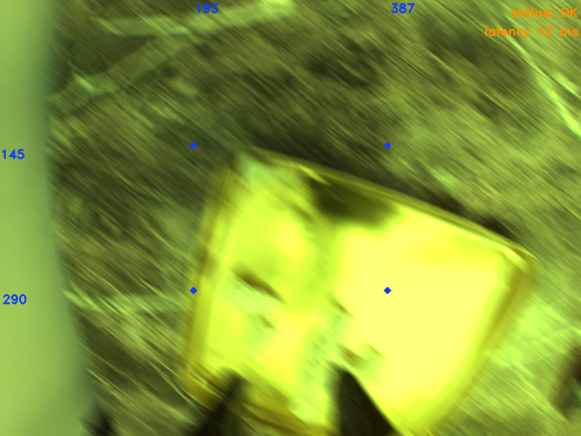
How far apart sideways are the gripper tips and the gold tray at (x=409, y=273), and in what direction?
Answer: 64 millimetres to the right, roughly.
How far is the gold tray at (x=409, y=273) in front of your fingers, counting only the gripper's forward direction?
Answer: Still 67 millimetres.
